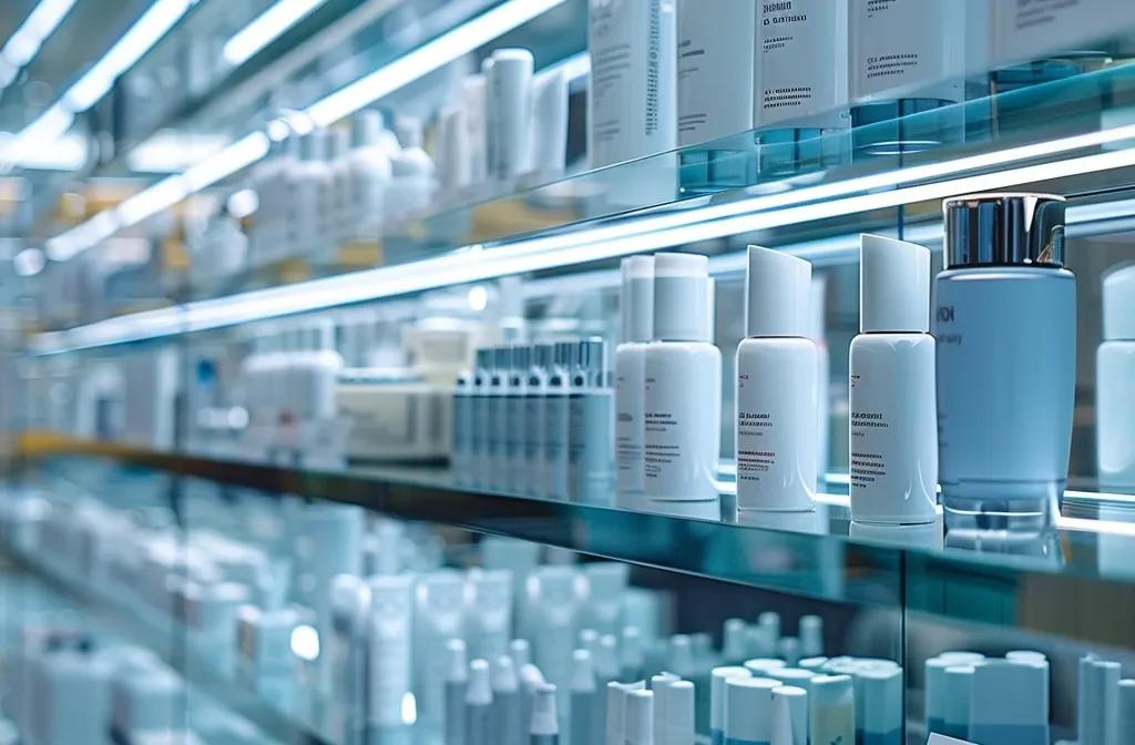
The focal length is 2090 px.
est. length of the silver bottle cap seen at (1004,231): 55 mm
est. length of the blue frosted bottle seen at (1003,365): 163 mm
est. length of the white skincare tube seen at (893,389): 142 mm
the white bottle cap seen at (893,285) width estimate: 35 mm
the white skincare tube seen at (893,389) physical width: 41 mm
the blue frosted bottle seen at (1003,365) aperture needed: 63 mm
